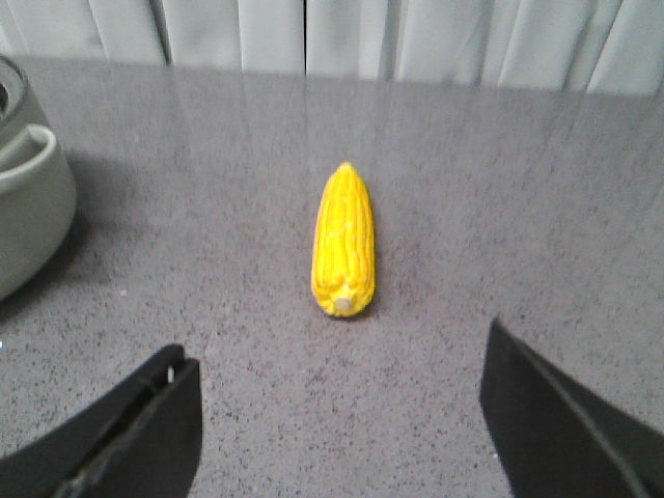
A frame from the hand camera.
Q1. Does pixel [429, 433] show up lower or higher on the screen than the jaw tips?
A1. Lower.

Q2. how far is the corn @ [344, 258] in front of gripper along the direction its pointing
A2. Approx. 25.0 cm.

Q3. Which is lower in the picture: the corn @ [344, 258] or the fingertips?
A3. The fingertips.

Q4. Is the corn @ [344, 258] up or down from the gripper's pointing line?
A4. Down.

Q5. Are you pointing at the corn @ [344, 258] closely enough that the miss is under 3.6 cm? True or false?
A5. False.

